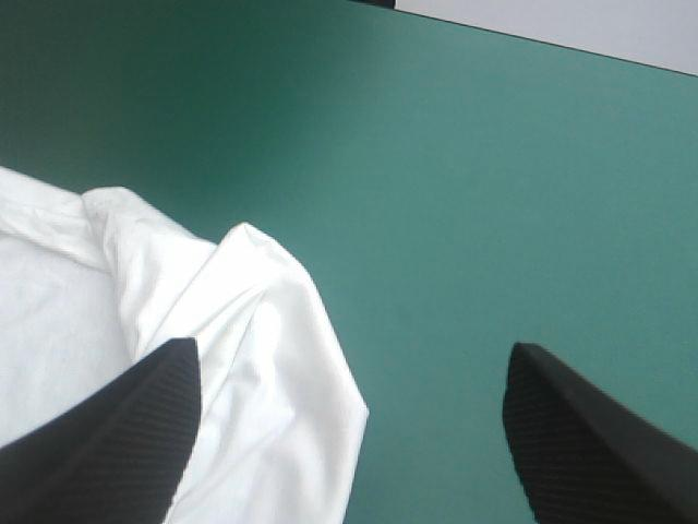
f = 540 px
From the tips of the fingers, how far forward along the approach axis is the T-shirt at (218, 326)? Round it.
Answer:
23 centimeters
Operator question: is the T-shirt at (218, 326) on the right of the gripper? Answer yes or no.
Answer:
no
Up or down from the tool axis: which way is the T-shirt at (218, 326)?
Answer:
down
